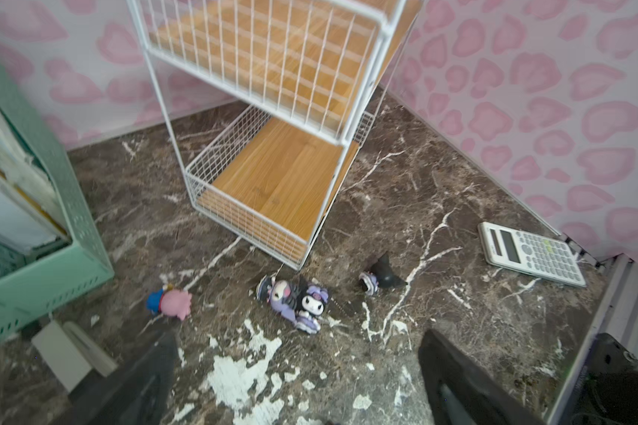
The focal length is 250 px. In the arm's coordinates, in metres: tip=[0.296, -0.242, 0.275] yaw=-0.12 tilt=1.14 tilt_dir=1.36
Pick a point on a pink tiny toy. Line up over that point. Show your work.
Pink tiny toy: pixel (170, 302)
Where the gripper would land: (255, 387)
Gap right in the picture ≈ -0.111 m
Gap up in the picture ≈ 0.078 m
Picture right, in the arm's axes = (cos(yaw), sin(yaw)) = (cos(-0.12), sin(-0.12)) = (0.993, -0.120)
Picture up, in the arm's axes = (-sin(yaw), cos(yaw)) = (0.120, 0.993)
Move = gap right * picture right + gap up * picture up = -0.111 * (0.993, -0.120) + 0.078 * (0.120, 0.993) = (-0.101, 0.091) m
Target = tip + move = (0.296, -0.242) + (-0.101, 0.091) = (0.195, -0.151) m
Distance to move = sqrt((-0.101)^2 + 0.091^2) = 0.136 m
Lined up to begin with (within 0.02 m)? 0.136 >= 0.02, so no
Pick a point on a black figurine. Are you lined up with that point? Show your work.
Black figurine: pixel (380, 278)
Where the gripper would land: (255, 387)
Gap right in the picture ≈ 0.169 m
Gap up in the picture ≈ 0.121 m
Picture right, in the arm's axes = (cos(yaw), sin(yaw)) = (cos(-0.12), sin(-0.12)) = (0.993, -0.120)
Picture up, in the arm's axes = (-sin(yaw), cos(yaw)) = (0.120, 0.993)
Move = gap right * picture right + gap up * picture up = 0.169 * (0.993, -0.120) + 0.121 * (0.120, 0.993) = (0.182, 0.100) m
Target = tip + move = (0.296, -0.242) + (0.182, 0.100) = (0.478, -0.142) m
Distance to move = sqrt(0.182^2 + 0.100^2) = 0.208 m
Lined up (within 0.02 m)? 0.208 >= 0.02, so no
